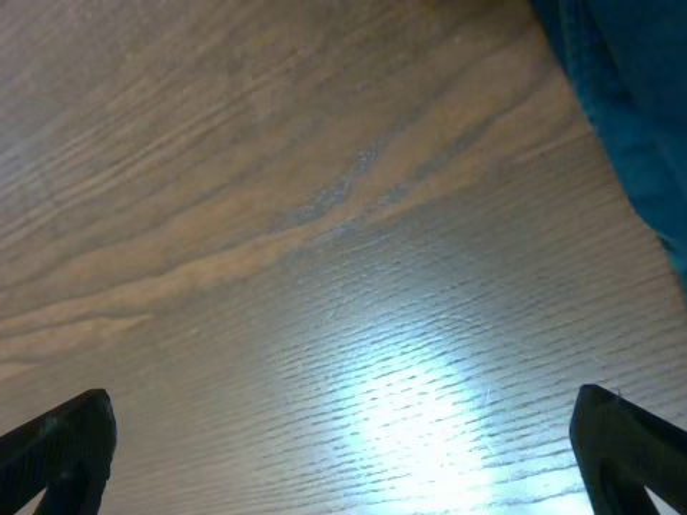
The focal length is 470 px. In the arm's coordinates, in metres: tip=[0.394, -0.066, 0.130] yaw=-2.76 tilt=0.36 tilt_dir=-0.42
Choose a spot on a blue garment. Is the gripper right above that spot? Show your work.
Blue garment: at (681, 66)
Where the gripper would land: (412, 279)
Error right in the image: about 0.098 m
Error up in the image: about 0.091 m
Image right, in the arm's axes = (cos(yaw), sin(yaw)) = (cos(-2.76), sin(-2.76)) = (-0.928, -0.372)
Image up, in the arm's axes = (-sin(yaw), cos(yaw)) = (0.372, -0.928)
Move = error right * image right + error up * image up = 0.098 * (-0.928, -0.372) + 0.091 * (0.372, -0.928) = (-0.057, -0.121) m
New position = tip + move = (0.394, -0.066) + (-0.057, -0.121) = (0.337, -0.187) m
Distance to move = sqrt((-0.057)^2 + (-0.121)^2) = 0.134 m
Lined up (within 0.02 m)? 0.134 >= 0.02, so no
